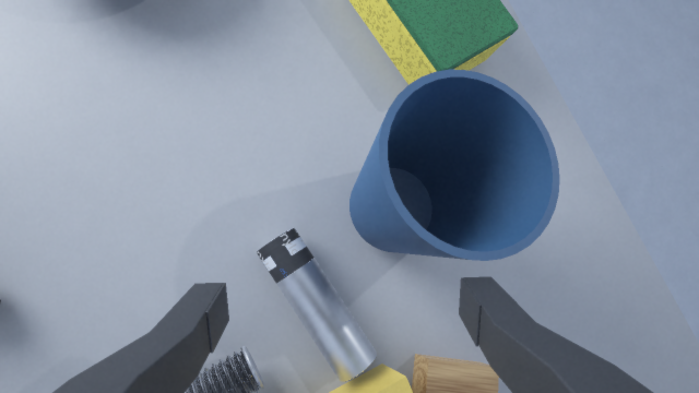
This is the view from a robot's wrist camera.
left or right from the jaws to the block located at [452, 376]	right
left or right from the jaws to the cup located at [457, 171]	right
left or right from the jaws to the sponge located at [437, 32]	right
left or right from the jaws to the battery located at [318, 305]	left
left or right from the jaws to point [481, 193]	right
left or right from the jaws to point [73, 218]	left
